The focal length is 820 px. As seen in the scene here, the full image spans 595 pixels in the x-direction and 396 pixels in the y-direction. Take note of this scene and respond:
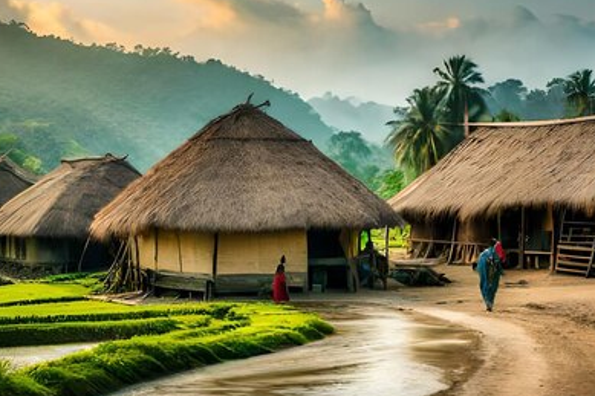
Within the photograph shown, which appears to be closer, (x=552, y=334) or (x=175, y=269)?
(x=552, y=334)

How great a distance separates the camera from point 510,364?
10.4 metres

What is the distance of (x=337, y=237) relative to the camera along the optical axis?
2473cm

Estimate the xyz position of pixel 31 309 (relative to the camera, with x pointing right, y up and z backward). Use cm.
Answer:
(-570, -240, -1777)

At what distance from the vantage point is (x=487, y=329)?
1425 cm

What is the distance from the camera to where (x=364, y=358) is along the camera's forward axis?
37.4 ft

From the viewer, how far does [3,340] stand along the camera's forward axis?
47.8 feet

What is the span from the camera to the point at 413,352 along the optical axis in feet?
38.6

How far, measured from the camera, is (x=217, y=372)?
10830 millimetres

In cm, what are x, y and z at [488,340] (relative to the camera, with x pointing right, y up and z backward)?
(303, -225, -1281)

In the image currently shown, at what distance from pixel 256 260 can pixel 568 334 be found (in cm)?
1093

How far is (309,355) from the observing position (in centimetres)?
1194

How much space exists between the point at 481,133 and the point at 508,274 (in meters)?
9.14

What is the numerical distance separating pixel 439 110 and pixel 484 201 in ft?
86.8

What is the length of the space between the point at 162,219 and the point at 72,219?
39.6 ft

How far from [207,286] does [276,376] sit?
1242cm

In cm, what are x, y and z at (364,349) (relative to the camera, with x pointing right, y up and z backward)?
(102, -229, -1229)

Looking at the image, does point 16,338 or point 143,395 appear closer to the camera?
point 143,395

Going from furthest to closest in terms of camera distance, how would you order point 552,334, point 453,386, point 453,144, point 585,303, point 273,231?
point 453,144, point 273,231, point 585,303, point 552,334, point 453,386

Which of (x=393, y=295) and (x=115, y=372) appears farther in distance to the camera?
(x=393, y=295)

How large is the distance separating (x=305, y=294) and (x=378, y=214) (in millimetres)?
3140

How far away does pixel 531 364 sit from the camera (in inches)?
405

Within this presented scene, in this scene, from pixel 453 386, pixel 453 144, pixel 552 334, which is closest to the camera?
pixel 453 386
